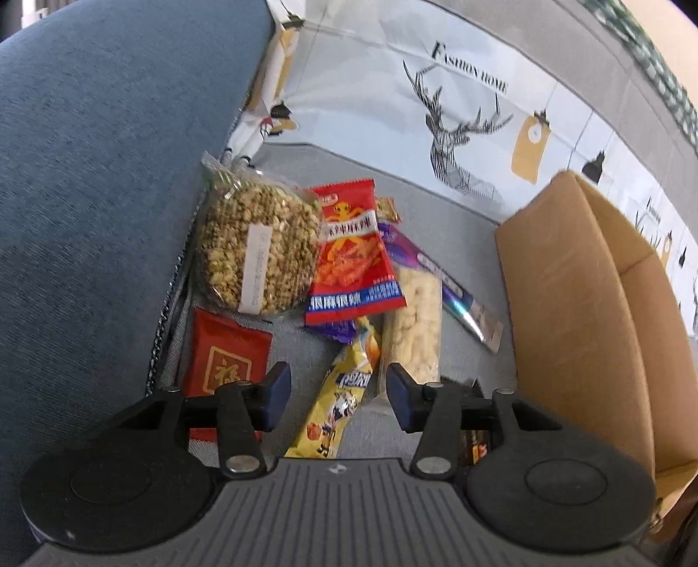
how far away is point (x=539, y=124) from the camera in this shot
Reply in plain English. It's roughly 41.0 centimetres from the lens.
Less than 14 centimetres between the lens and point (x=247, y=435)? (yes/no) yes
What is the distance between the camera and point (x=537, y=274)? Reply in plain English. About 28.8 centimetres.
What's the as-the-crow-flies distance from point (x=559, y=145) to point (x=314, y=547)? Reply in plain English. It's about 62.6 centimetres.
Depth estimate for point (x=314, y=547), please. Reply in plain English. 3.8 centimetres from the camera.
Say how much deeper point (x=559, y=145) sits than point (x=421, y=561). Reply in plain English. Around 39.5 centimetres, I think.
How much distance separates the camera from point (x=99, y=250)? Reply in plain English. About 8.4 centimetres from the camera.
